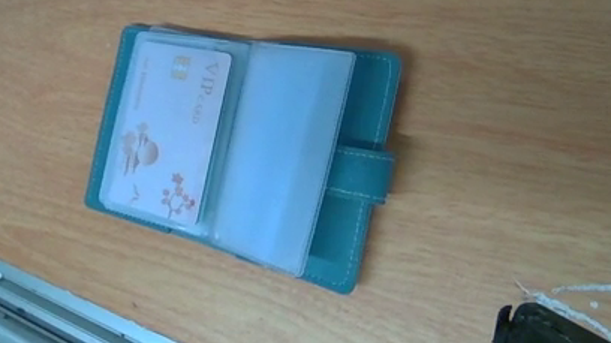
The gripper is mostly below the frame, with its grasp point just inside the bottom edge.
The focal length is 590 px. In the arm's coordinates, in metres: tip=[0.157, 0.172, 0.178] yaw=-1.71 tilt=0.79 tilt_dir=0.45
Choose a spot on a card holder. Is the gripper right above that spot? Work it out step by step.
Card holder: at (325, 168)
Where the gripper would land: (426, 273)
Offset right in the image ≈ -0.030 m
Offset up in the image ≈ 0.042 m
Image right, in the arm's axes = (cos(yaw), sin(yaw)) = (cos(-1.71), sin(-1.71)) = (-0.139, -0.990)
Image up, in the arm's axes = (-sin(yaw), cos(yaw)) = (0.990, -0.139)
Move = offset right × image right + offset up × image up = -0.030 × (-0.139, -0.990) + 0.042 × (0.990, -0.139) = (0.046, 0.024) m
Target = tip + move = (0.157, 0.172) + (0.046, 0.024) = (0.203, 0.196) m
Distance to move = √(0.046² + 0.024²) = 0.052 m
Lined up (within 0.02 m)? 0.052 ≥ 0.02, so no
